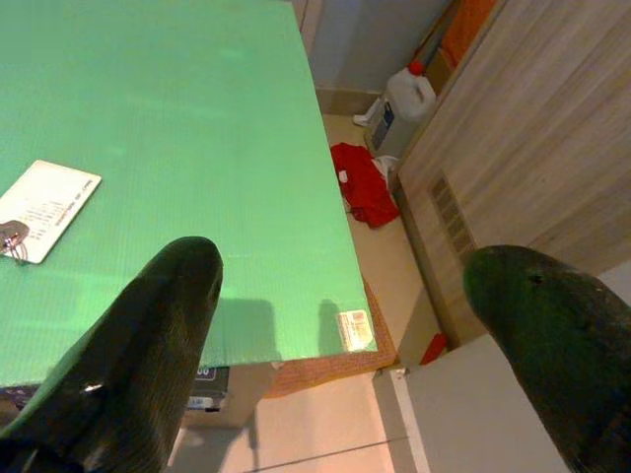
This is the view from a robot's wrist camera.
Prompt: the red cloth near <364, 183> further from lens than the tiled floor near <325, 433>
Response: yes

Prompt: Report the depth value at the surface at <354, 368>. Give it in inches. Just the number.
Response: 32.5

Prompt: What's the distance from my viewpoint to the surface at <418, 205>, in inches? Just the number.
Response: 36.1

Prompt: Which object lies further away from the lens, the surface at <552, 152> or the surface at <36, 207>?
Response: surface at <552, 152>

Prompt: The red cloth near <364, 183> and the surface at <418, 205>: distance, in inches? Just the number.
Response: 6.0

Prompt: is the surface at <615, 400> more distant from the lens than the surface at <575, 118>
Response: no

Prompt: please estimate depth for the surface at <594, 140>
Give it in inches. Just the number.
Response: 21.1

